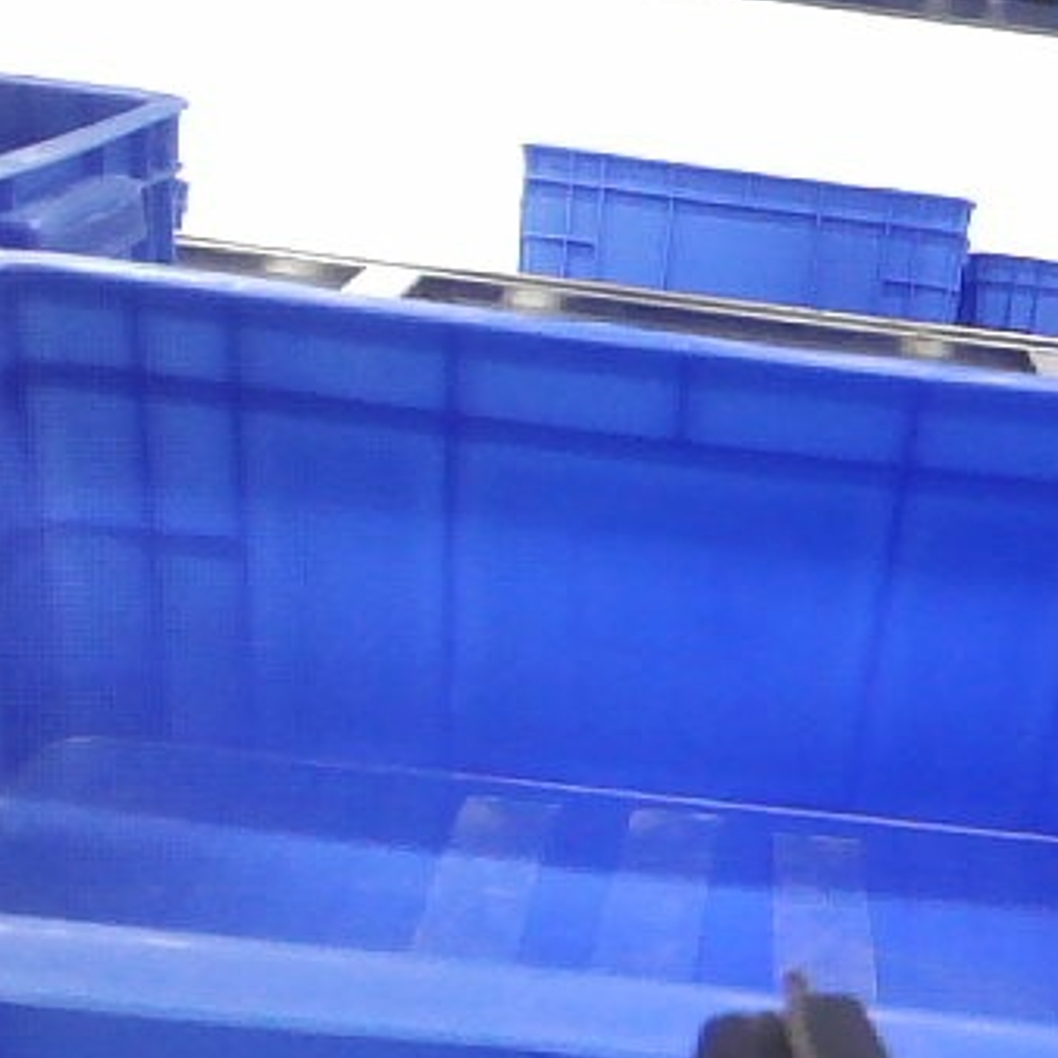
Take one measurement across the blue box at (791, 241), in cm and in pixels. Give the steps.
Actual size ≈ 41.9 cm
Endpoints: (523, 208), (961, 262)
Size in the image = √((961 - 523)² + (262 - 208)²) = 441 px
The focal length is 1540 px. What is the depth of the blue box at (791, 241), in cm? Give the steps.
Distance from the camera = focal length × actual size / size in the image = 1540 × 41.9 / 441 = 146.3 cm
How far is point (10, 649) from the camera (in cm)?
48.3
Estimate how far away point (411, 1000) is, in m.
0.184
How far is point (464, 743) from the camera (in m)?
0.518
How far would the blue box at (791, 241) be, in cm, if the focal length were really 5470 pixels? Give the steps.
Distance from the camera = focal length × actual size / size in the image = 5470 × 41.9 / 441 = 519.7 cm
